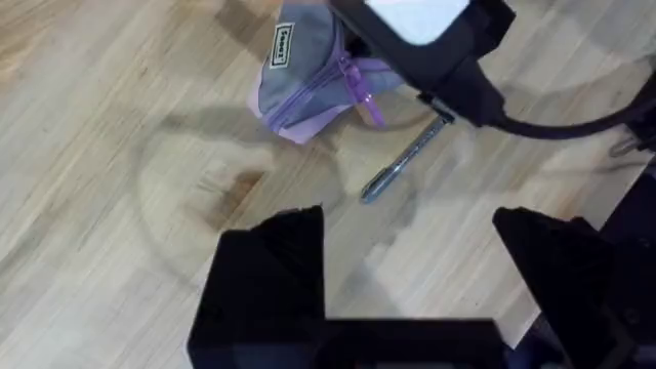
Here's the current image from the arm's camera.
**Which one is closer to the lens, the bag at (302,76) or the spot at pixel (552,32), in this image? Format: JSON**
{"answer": "bag at (302,76)"}

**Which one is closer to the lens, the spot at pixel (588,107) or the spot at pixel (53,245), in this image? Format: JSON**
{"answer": "spot at pixel (53,245)"}

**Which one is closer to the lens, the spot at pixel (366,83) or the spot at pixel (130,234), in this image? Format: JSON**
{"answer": "spot at pixel (366,83)"}

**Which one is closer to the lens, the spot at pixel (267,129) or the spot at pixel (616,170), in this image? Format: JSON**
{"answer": "spot at pixel (267,129)"}

